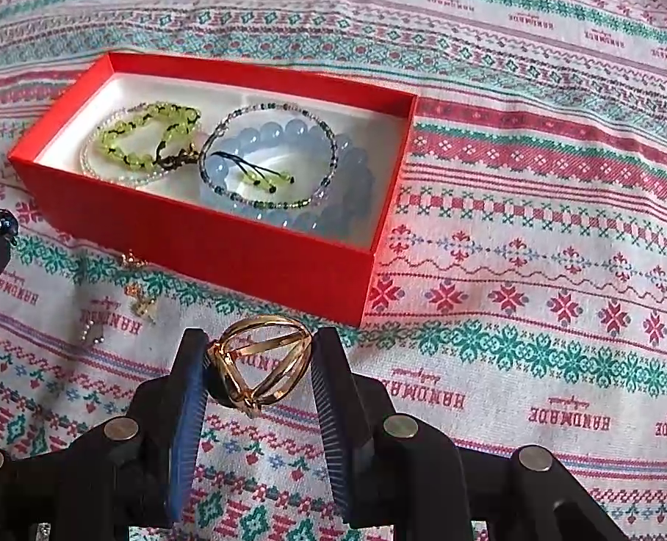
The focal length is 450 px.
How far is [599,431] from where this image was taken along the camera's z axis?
164 millimetres

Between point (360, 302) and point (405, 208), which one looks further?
point (405, 208)

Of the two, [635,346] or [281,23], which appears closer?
[635,346]

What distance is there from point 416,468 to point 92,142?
22.1cm

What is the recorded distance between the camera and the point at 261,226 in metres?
0.156

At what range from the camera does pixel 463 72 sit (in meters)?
0.268

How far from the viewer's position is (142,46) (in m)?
0.283

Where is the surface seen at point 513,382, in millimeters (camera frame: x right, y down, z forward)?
(76, 48, 177)

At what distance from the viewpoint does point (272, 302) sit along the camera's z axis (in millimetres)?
201

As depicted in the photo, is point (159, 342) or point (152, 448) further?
point (159, 342)

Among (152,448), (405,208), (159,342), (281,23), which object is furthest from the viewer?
(281,23)

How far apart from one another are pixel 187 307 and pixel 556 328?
0.164 m

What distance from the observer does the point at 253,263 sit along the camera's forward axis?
17.8cm

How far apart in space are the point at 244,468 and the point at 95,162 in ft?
0.533

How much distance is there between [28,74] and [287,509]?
0.370 metres

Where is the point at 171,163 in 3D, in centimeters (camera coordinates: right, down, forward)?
(-7.4, -4.9, 19.4)

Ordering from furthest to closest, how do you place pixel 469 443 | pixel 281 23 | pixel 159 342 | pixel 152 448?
pixel 281 23 → pixel 159 342 → pixel 469 443 → pixel 152 448

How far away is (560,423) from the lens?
168 mm

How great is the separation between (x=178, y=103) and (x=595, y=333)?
242mm

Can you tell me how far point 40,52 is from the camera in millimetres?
305

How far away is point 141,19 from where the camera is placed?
11.91 inches

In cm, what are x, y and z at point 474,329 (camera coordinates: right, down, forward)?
(6.0, 2.5, 18.3)

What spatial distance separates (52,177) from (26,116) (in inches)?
5.29
